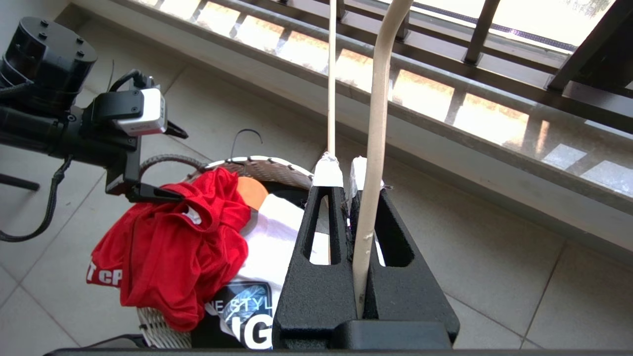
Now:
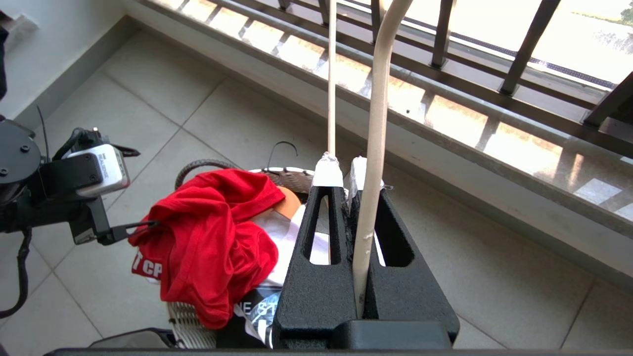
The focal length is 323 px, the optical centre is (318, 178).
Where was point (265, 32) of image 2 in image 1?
[221, 14]
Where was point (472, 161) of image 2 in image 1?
[441, 135]
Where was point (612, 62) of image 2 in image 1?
[572, 24]
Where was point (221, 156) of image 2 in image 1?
[188, 149]
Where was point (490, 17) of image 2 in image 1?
out of view
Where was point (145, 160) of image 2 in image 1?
hidden
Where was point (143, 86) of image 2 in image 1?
[99, 80]
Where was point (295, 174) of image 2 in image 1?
[260, 163]
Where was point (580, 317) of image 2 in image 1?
[553, 279]
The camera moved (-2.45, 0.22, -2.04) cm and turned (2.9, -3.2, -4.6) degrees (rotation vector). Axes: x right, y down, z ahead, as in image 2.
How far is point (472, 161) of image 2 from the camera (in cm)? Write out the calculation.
Same point in image 1: (441, 135)
Lens distortion: small
With the camera's turn undone = (441, 135) rotated by (-2.9, 3.2, 4.6) degrees = (464, 162)
Parallax in x = 464 - 472 = -8 px, too small to triangulate
Depth by eye ≈ 59.4 cm
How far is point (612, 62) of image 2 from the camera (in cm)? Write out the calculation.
Same point in image 1: (572, 24)
Lens distortion: small
With the camera's turn undone = (572, 24) rotated by (-2.9, 3.2, 4.6) degrees = (608, 59)
Parallax in x = 608 - 612 = -4 px, too small to triangulate
Depth by eye ≈ 47.9 cm
